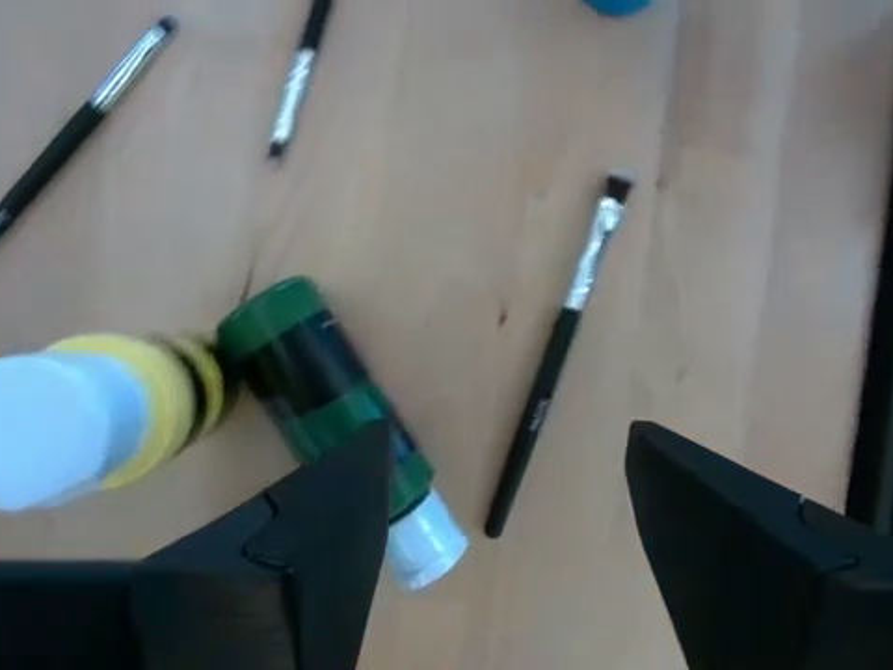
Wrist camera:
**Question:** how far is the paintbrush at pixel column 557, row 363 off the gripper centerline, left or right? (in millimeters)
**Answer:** Right 25mm.

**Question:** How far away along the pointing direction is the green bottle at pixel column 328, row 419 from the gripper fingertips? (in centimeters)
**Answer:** 5.9cm.

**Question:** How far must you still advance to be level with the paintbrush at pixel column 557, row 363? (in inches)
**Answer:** 3.8in.

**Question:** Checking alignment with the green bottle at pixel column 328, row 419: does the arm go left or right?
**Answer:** Left.

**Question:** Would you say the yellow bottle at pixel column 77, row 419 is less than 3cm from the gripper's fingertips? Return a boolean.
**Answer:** False

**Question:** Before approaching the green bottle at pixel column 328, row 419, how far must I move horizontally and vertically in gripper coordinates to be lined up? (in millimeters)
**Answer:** Left 47mm and down 25mm.

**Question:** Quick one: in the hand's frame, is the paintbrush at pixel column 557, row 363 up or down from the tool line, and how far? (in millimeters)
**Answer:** Down 23mm.

